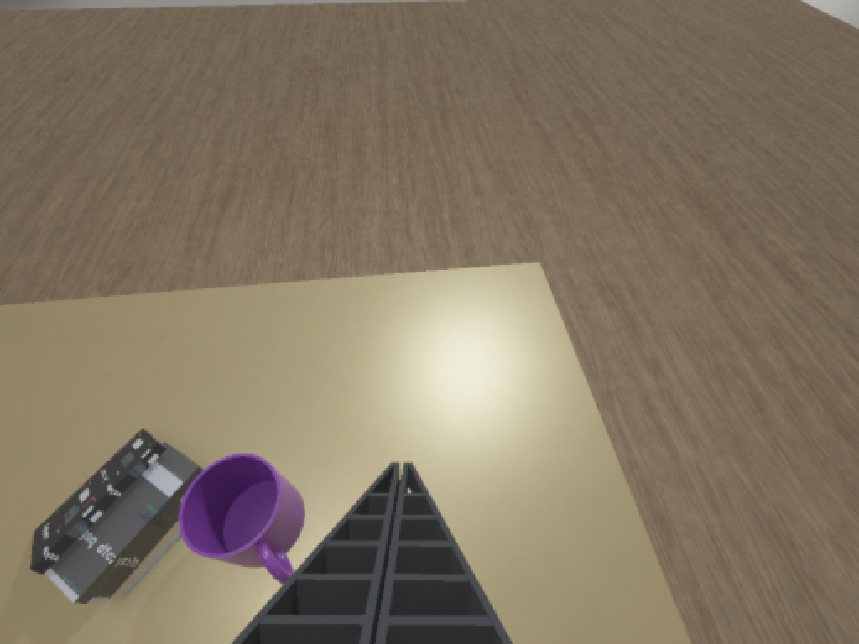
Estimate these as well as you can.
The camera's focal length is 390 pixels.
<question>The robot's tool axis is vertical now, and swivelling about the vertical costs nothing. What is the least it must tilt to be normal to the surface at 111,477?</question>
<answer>approx. 37°</answer>
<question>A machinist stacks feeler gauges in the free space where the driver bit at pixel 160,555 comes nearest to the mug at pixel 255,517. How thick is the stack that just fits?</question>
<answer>approx. 0.038 metres</answer>
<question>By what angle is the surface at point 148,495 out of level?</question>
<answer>approx. 0°</answer>
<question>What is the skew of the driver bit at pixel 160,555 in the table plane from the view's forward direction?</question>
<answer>approx. 32°</answer>
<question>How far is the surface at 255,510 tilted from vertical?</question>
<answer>approx. 90°</answer>
